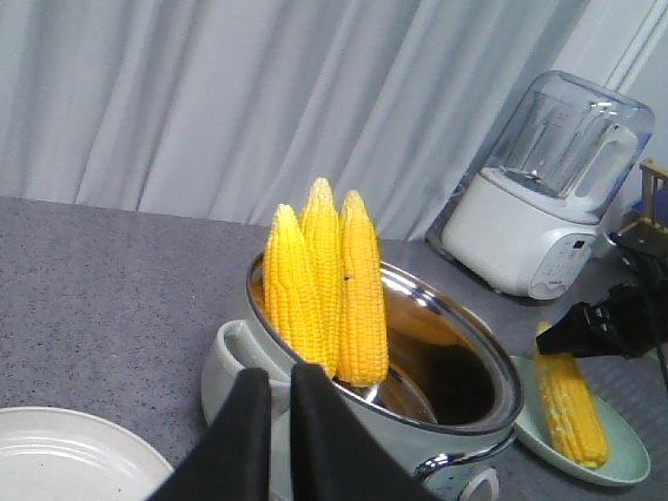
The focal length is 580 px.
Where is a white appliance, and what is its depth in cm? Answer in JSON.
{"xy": [522, 226], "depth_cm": 95.3}
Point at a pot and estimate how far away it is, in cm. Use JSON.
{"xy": [444, 409], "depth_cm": 52.3}
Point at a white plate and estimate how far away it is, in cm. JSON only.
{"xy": [17, 486], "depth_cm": 37.9}
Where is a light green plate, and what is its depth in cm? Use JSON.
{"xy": [627, 466], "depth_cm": 66.1}
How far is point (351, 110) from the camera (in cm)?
87.1
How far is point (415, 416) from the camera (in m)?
0.533
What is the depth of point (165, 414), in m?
0.492
